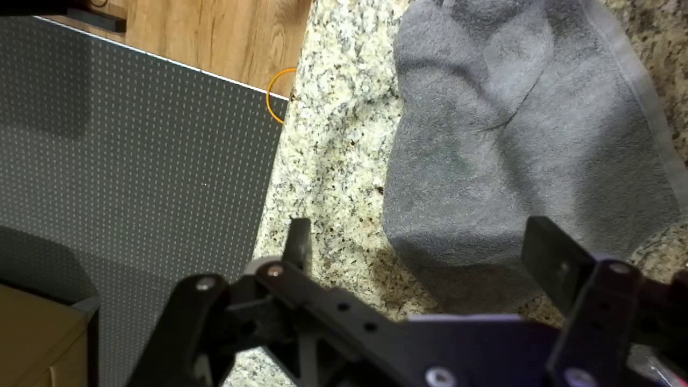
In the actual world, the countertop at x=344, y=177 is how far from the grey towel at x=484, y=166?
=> ~6.3 in
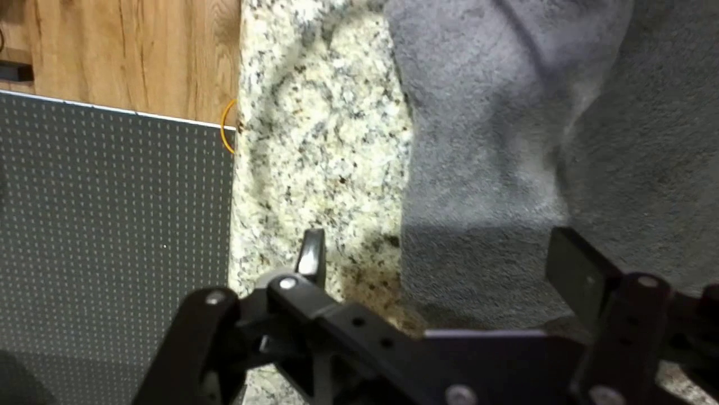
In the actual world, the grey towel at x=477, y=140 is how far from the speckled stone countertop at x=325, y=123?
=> ~4.3 in
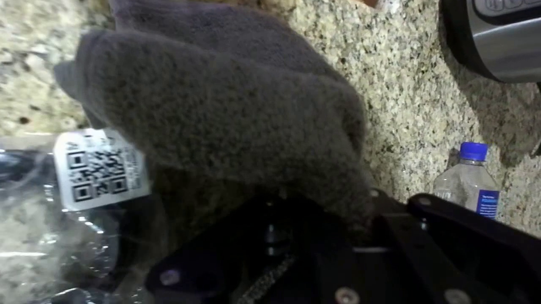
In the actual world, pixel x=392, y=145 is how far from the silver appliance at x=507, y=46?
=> ~6.7 in
